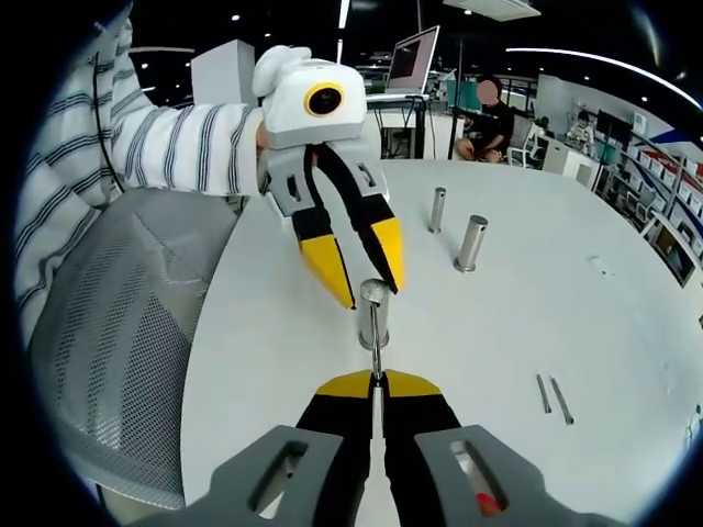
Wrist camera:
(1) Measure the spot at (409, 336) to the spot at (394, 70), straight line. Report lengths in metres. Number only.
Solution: 0.897
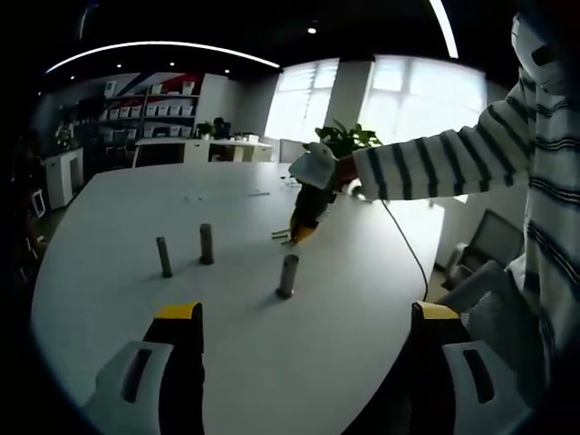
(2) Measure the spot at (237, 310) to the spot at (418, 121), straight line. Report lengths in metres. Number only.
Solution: 2.708
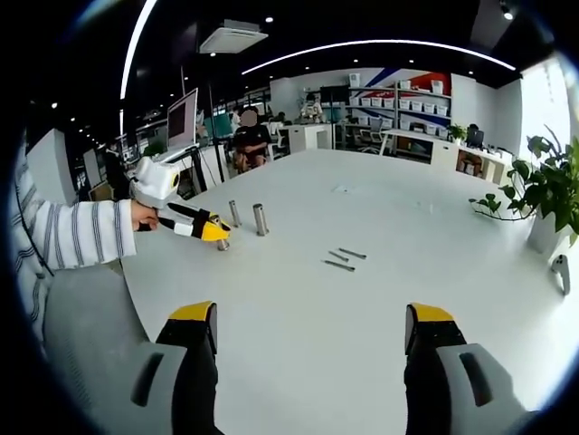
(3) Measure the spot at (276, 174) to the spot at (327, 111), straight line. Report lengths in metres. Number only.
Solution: 4.341
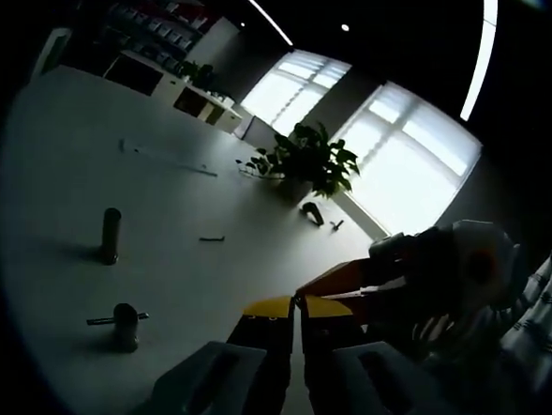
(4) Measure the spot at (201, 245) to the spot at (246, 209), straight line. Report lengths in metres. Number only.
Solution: 0.232
